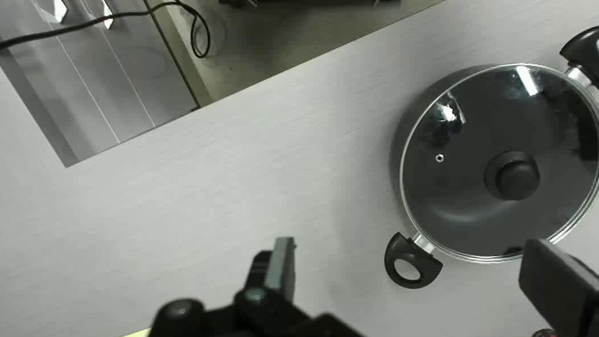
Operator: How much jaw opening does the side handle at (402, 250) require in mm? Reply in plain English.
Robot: Somewhere near 81mm.
